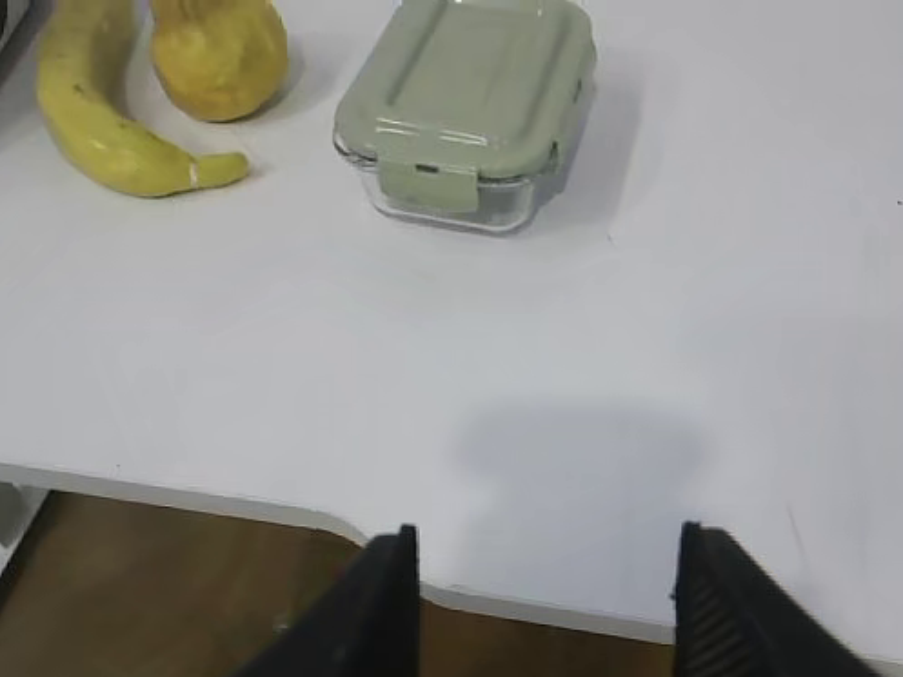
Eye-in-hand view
Going 730 millimetres along the direction the fingers point: short of the lunch box at 462,113 still?
Answer:
no
Looking at the image, is the lunch box at 462,113 situated on the gripper's left or right?
Answer:
left
Would you say the end effector should go up or down, in its camera view, to point directly at the lunch box at 462,113?
Answer:
up
